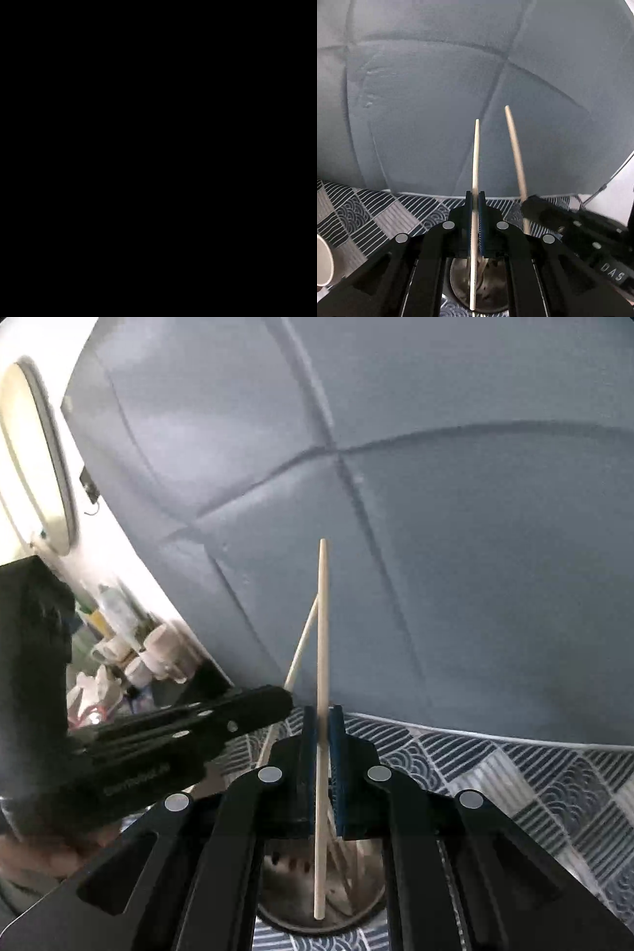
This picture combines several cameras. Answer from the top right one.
Prompt: Check: the grey backdrop near <474, 85> nearer than 40 centimeters to camera?
Response: Yes

Prompt: distance from camera to the point at <477, 74>?
Response: Roughly 15.7 centimeters

Prompt: Measure the straight-line distance from the point at <380, 69> to the grey backdrop near <474, 85>.
Response: Roughly 11.9 centimeters

